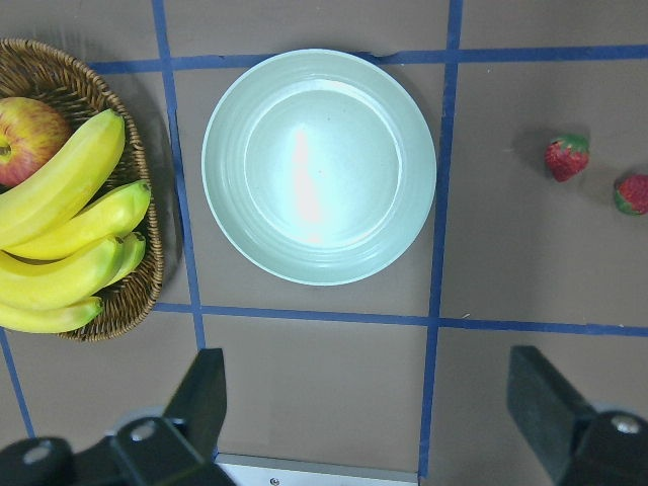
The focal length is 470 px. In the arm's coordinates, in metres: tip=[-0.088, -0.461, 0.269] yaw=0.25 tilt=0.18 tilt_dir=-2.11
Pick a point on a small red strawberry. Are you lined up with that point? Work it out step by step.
Small red strawberry: at (568, 151)
Where the gripper would land: (390, 187)
Error right in the image ≈ 0.132 m
Error up in the image ≈ 0.033 m
Image right, in the arm's axes = (cos(yaw), sin(yaw)) = (cos(0.25), sin(0.25)) = (0.969, 0.247)
Image up, in the arm's axes = (-sin(yaw), cos(yaw)) = (-0.247, 0.969)
Move = error right × image right + error up × image up = 0.132 × (0.969, 0.247) + 0.033 × (-0.247, 0.969) = (0.120, 0.065) m
Target = tip + move = (-0.088, -0.461) + (0.120, 0.065) = (0.032, -0.396) m
Length of the move = √(0.120² + 0.065²) = 0.136 m
Lined up (within 0.02 m)? 0.136 ≥ 0.02, so no
